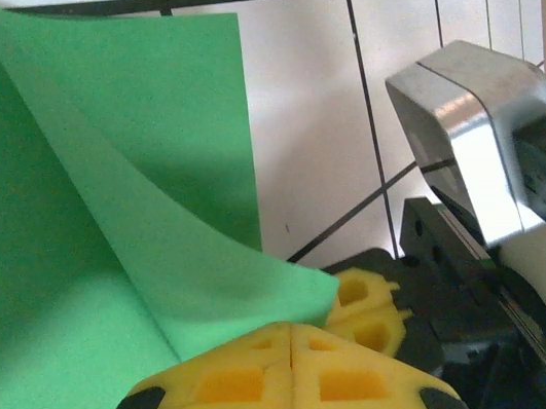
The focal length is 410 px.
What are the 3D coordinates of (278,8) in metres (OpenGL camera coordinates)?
(0.002, 0.075, -0.153)

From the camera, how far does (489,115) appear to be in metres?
0.083

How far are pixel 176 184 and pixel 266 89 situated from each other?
52 mm

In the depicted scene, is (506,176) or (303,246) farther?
(303,246)

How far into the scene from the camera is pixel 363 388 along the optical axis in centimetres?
7.2

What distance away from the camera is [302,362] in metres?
0.072

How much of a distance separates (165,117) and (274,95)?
48mm

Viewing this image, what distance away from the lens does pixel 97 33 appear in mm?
106

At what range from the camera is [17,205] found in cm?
9.6

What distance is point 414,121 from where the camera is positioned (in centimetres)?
10.8

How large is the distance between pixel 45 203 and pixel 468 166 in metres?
0.101

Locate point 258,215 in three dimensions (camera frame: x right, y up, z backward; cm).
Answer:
(-0.5, -0.4, -15.1)

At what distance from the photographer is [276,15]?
15.2 centimetres

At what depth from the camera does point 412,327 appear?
114 mm

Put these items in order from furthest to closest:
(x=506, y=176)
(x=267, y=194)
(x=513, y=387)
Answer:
(x=267, y=194) → (x=513, y=387) → (x=506, y=176)

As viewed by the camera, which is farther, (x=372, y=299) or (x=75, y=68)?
(x=372, y=299)

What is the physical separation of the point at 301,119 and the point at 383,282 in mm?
73

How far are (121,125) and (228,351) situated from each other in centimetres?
7.0

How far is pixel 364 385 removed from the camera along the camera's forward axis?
0.072 meters

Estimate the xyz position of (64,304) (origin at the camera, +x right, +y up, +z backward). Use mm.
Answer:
(-53, -25, -104)

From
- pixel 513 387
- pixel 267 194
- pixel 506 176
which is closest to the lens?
pixel 506 176

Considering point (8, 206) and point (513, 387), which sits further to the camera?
point (513, 387)

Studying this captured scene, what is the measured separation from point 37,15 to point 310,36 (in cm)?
10.3
